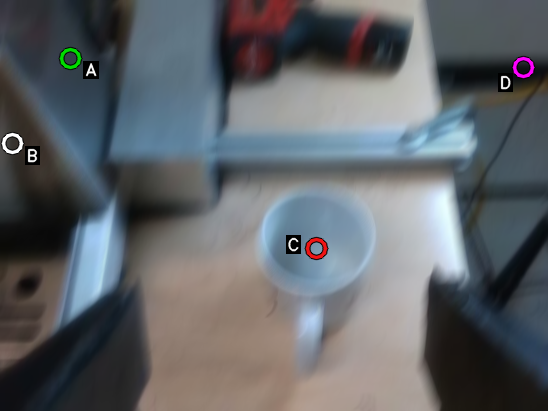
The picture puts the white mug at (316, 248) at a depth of 44.8 centimeters.
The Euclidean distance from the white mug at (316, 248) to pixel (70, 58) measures 24.3 centimeters.
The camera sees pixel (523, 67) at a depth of 144.5 centimeters.
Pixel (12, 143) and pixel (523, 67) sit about 142.2 centimeters from each other.
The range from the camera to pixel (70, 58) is 38.8 centimeters.
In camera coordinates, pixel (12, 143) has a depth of 35.9 centimeters.
